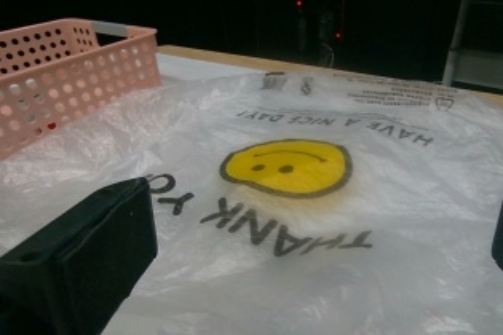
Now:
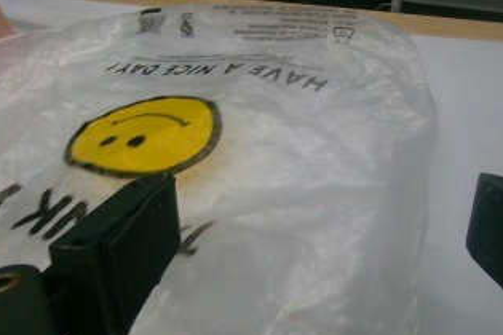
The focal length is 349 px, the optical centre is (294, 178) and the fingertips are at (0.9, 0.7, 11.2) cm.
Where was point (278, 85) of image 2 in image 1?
[392, 138]
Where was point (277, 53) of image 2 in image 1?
[387, 114]
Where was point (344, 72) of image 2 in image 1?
[447, 133]
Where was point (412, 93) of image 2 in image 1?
out of view
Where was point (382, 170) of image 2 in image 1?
[490, 210]
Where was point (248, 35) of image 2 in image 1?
[359, 98]
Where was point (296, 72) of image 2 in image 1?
[406, 130]
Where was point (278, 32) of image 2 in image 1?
[387, 98]
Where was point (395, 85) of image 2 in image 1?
[494, 146]
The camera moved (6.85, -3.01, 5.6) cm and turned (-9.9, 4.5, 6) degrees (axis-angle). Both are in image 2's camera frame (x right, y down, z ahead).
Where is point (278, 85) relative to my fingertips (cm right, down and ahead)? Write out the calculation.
In image 1: (392, 138)
Lens distortion: small
Without the rotation = (392, 138) rotated by (9.9, -4.5, -6) degrees = (358, 67)
Disparity in x = 358 - 278 = 80 px
Pixels from centre = 358 - 294 = 64 px
Depth = (focal length · move right - pixels from centre · move ahead) / disparity = (349 · 6.85 - 64 · 5.6) / 80 = (2390.65 - 358.4) / 80 = 2032.25 / 80 = 25.4 cm
Right of the camera = (x - centre x) · depth / focal length = (278 - 294) · 25.4 / 349 = -1.2 cm
Down from the camera = (y - centre y) · depth / focal length = (85 - 178) · 25.4 / 349 = -6.8 cm
Offset = (right, down, depth) - fingertips = (-1.2, -6.8, 25.4) - (0.9, 0.7, 11.2) = (-2.1, -7.5, 14.2) cm
Is that point where the fingertips would close? no
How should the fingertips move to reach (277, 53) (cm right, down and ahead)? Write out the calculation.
In image 1: (387, 114)
Lens distortion: small
Without the rotation = (387, 114) rotated by (9.9, -4.5, -6) degrees = (351, 42)
Disparity in x = 351 - 277 = 74 px
Pixels from centre = 351 - 294 = 57 px
Depth = (focal length · move right - pixels from centre · move ahead) / disparity = (349 · 6.85 - 57 · 5.6) / 74 = (2390.65 - 319.2) / 74 = 2071.45 / 74 = 28.0 cm
Right of the camera = (x - centre x) · depth / focal length = (277 - 294) · 28.0 / 349 = -1.4 cm
Down from the camera = (y - centre y) · depth / focal length = (53 - 178) · 28.0 / 349 = -10.0 cm
Offset = (right, down, depth) - fingertips = (-1.4, -10.0, 28.0) - (0.9, 0.7, 11.2) = (-2.3, -10.7, 16.8) cm
Is that point where the fingertips would close? no
